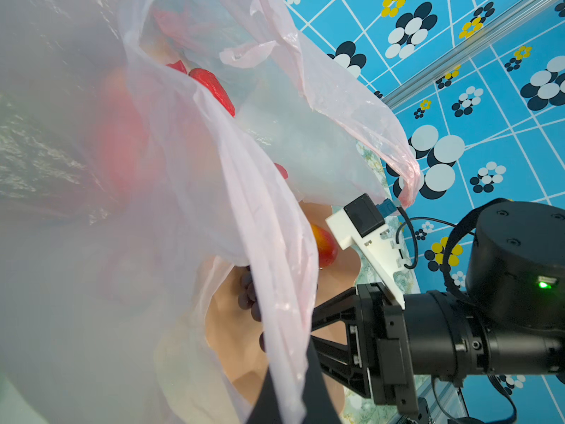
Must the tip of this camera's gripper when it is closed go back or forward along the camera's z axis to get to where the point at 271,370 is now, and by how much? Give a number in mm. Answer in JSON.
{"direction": "back", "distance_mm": 27}

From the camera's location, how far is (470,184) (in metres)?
0.620

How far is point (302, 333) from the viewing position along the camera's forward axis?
77mm

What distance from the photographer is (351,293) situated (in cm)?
20.5

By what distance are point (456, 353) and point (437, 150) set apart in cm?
66.7

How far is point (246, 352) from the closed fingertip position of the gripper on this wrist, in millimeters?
200

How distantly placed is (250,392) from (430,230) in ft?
2.148

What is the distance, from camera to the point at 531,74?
53.8 cm

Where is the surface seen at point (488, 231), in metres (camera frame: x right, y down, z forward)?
(0.131, 0.012, 0.146)

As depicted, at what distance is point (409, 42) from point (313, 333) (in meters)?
0.717

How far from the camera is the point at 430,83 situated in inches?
27.51

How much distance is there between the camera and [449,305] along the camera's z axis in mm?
185

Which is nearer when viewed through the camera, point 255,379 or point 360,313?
point 360,313

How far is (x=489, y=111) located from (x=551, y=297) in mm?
679

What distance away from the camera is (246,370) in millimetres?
259

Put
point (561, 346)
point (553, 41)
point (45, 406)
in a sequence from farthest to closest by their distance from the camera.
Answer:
point (553, 41) → point (45, 406) → point (561, 346)

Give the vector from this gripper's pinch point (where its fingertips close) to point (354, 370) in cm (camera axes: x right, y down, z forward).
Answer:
(5.3, 6.9, 9.2)

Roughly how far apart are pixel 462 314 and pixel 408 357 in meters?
0.054

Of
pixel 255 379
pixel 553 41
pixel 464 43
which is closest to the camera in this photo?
pixel 255 379

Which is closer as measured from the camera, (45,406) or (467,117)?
(45,406)

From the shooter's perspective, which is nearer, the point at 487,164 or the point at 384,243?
the point at 384,243

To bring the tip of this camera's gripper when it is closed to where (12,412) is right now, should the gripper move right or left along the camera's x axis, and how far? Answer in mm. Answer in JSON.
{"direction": "left", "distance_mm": 177}

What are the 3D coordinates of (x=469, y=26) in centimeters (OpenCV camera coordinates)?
(49.4, -45.8, 57.6)

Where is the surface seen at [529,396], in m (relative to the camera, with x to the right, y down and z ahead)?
(0.550, 0.386, 0.529)

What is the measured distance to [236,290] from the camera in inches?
11.01

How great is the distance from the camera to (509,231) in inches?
5.59

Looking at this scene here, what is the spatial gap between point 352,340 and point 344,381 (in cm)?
2.9
